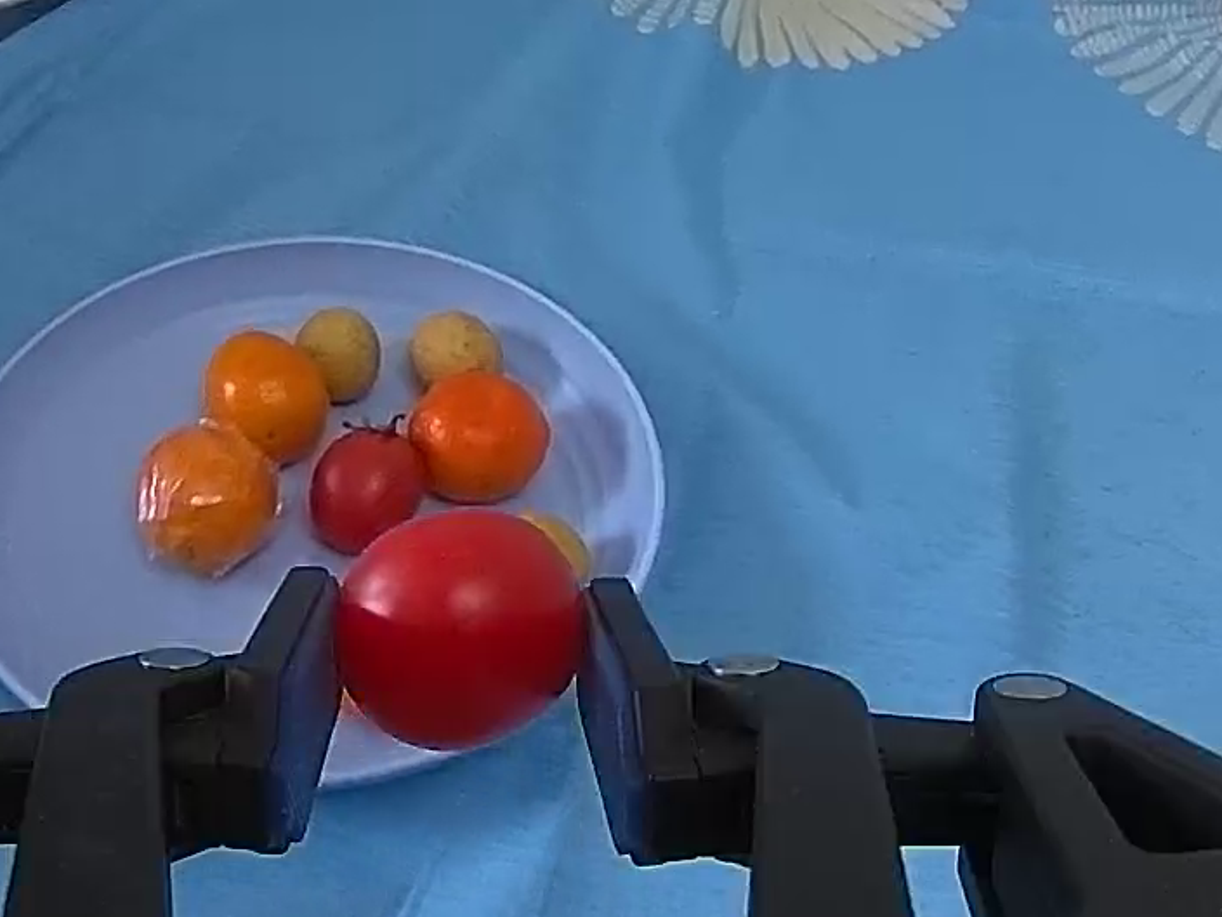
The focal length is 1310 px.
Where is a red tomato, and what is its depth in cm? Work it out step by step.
Pixel: (374, 480)
Edges: (311, 520), (414, 450)
Apparent size = sqrt((414 - 311)^2 + (520 - 450)^2) = 125 px
Physical size ≈ 3.3 cm
Depth = focal length * physical size / apparent size = 1310 * 3.3 / 125 = 34.6 cm
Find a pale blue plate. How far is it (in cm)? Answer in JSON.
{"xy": [56, 580], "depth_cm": 33.1}
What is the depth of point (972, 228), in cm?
45.0
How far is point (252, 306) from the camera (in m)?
0.409
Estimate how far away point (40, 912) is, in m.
0.063
